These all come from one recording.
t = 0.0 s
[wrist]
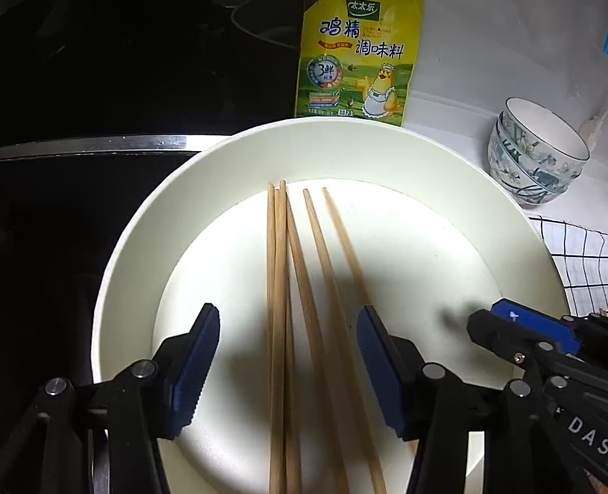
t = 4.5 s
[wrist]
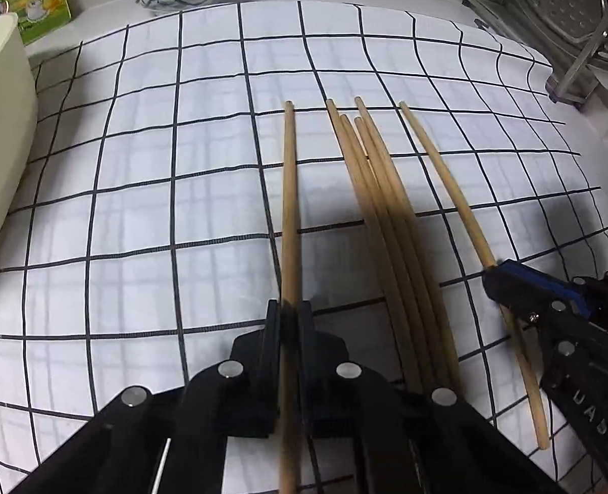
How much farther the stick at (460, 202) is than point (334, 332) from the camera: 32 millimeters.
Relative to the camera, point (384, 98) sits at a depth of 187 millimeters.
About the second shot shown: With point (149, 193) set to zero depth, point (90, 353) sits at -32 millimeters.
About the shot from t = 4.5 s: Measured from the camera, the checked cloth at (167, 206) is 142 millimeters away.
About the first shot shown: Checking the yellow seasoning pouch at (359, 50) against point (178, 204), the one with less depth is point (178, 204).
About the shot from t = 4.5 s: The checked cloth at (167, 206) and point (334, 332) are 99 millimeters apart.
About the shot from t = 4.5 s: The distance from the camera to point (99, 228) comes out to 133 millimeters.
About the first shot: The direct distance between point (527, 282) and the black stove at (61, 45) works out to 449 millimeters.
